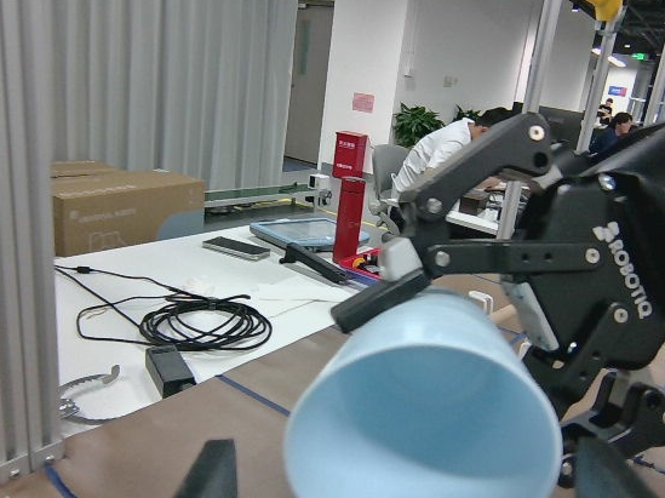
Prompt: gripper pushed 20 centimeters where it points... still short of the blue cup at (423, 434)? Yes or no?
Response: No.

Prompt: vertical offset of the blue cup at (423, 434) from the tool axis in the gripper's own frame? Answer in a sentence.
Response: The up/down move of the end effector in its own frame that lines it up with the blue cup at (423, 434) is 2.5 centimeters down.

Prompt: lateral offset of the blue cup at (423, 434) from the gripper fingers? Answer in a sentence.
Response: The left/right displacement of the blue cup at (423, 434) relative to the tool tip is 1.0 centimeters right.

